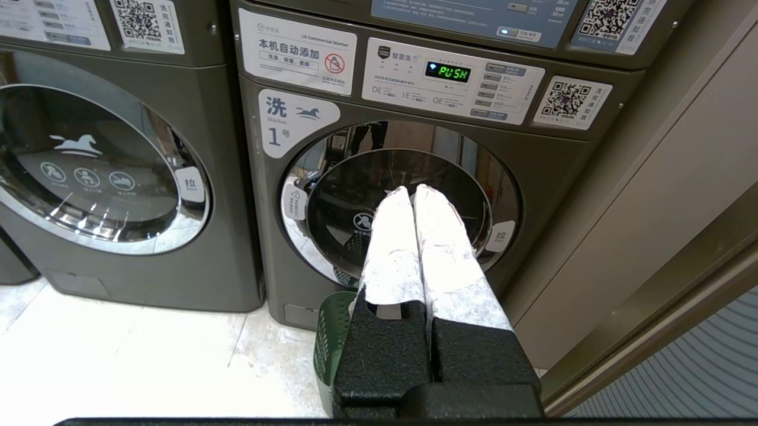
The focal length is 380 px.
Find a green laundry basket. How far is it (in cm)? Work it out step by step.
Pixel: (333, 326)
Endpoints: (319, 393), (339, 292)
Apparent span = √((339 − 319)² + (393 − 292)²) = 103 px
Physical span ≈ 27.6 cm
Depth = focal length × physical span / apparent span = 380 × 27.6 / 103 = 101.8 cm
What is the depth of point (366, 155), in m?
0.750
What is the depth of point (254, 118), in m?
0.717
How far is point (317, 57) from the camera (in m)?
0.613
